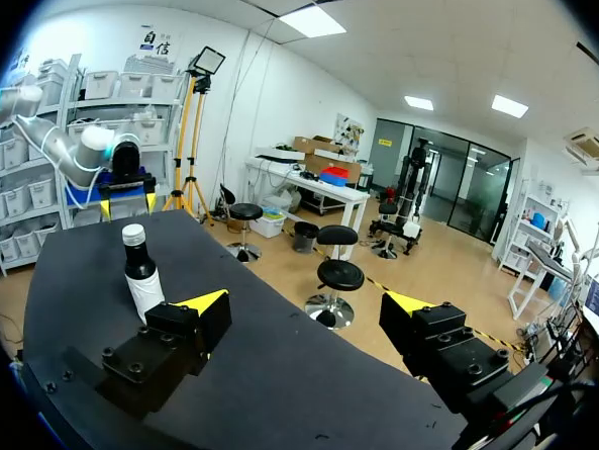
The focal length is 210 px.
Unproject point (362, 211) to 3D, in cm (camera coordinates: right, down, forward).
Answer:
(64.7, -13.6, 213.6)

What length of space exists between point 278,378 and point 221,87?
276.4 cm

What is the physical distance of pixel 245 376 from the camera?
272mm

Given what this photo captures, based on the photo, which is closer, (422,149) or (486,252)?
(422,149)

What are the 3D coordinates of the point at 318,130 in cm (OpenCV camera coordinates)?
(34.9, -175.7, 370.5)

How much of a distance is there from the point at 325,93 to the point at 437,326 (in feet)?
13.787

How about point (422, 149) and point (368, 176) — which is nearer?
point (422, 149)

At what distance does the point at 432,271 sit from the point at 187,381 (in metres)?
2.850

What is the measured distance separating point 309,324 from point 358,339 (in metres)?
1.129

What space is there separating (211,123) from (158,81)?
102.0 cm

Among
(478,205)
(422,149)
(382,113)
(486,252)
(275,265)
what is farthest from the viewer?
(382,113)

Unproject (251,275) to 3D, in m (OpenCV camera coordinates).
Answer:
(-0.126, 0.131, 0.532)

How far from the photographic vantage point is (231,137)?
249.8 centimetres

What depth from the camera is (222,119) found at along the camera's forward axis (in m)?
2.290

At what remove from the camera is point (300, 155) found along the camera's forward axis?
2497mm

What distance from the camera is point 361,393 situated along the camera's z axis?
0.258 metres

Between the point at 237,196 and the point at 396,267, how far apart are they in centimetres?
232.3

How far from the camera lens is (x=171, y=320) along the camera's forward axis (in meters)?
0.066

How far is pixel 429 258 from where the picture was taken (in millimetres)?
2674

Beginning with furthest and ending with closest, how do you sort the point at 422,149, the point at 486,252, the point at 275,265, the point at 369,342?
the point at 486,252 > the point at 422,149 > the point at 275,265 > the point at 369,342

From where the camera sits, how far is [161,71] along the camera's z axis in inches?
53.80

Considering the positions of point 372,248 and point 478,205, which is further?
point 478,205

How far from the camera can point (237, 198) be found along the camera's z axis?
9.735ft
